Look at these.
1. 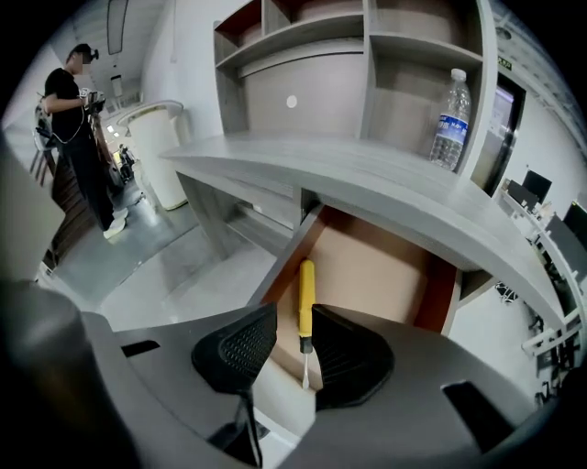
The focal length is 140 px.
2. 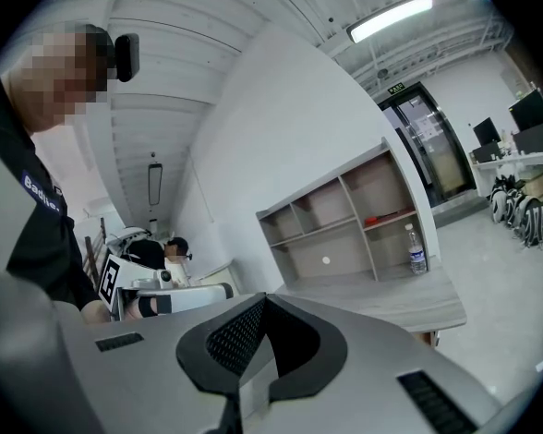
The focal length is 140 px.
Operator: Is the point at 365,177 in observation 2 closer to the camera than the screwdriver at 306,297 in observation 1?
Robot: no
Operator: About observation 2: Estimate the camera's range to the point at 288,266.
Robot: approx. 100.8 cm
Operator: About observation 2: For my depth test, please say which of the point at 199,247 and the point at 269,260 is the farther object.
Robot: the point at 199,247
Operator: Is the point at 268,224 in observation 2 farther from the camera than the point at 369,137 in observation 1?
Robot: yes
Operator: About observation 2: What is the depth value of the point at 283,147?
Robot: approx. 89.2 cm
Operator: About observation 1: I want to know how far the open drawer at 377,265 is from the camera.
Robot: approx. 16.3 cm
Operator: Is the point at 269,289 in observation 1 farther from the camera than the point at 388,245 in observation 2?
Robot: no
